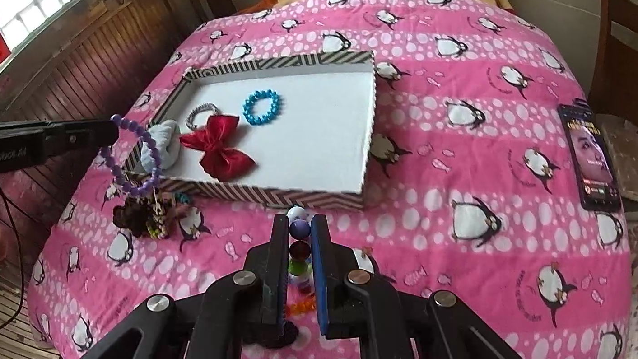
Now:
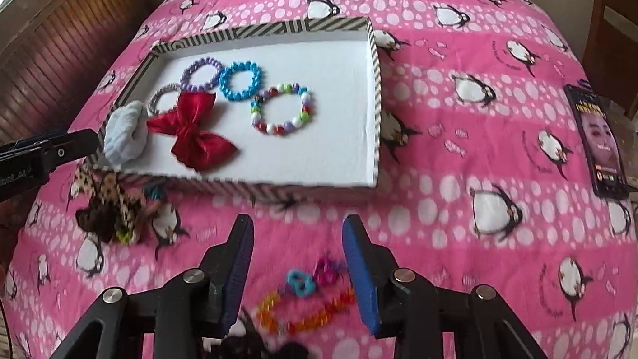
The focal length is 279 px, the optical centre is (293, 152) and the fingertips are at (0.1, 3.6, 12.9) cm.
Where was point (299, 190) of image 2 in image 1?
[300, 196]
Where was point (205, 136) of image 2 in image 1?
[228, 152]
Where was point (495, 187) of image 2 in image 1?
[476, 199]
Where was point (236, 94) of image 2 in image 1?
[257, 118]
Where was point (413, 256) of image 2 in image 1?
[395, 255]
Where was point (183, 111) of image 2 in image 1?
[211, 130]
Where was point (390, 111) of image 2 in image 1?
[385, 134]
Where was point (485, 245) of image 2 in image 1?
[462, 249]
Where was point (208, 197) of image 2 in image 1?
[228, 202]
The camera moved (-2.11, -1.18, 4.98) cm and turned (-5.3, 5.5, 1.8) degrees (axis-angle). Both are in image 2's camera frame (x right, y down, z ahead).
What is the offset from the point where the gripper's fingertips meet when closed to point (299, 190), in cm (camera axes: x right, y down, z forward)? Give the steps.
Match in image 1: (300, 196)
Lens distortion: small
Without the rotation = (300, 196) rotated by (5.3, -5.5, -1.8) degrees = (274, 170)
Shift in x = 274 - 299 = -25 px
Pixels from centre = 274 - 293 = -19 px
Depth = (focal length · move right - pixels from centre · move ahead) / shift = (279 · (-2.11) - (-19) · 4.98) / (-25) = (-588.69 - (-94.62)) / (-25) = -494.07 / (-25) = 19.8 cm
Right of the camera = (x - centre x) · depth / focal length = (299 - 293) · 19.8 / 279 = 0.4 cm
Down from the camera = (y - centre y) · depth / focal length = (190 - 152) · 19.8 / 279 = 2.7 cm
From the fingertips = (right, down, depth) - fingertips = (0.4, 2.7, 19.8) - (0.1, 3.6, 12.9) = (0.3, -0.9, 6.9) cm
Between the fingers? no
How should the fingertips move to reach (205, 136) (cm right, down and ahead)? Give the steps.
Match in image 1: (228, 152)
Lens distortion: small
Without the rotation = (228, 152) rotated by (5.3, -5.5, -1.8) degrees = (198, 128)
Shift in y = 128 - 136 = -8 px, too small to triangulate
Depth by eye ≈ 27.5 cm
Right of the camera ≈ -9.0 cm
Down from the camera ≈ -1.6 cm
From the fingertips = (right, down, depth) - fingertips = (-9.0, -1.6, 27.5) - (0.1, 3.6, 12.9) = (-9.1, -5.2, 14.6) cm
Between the fingers? no
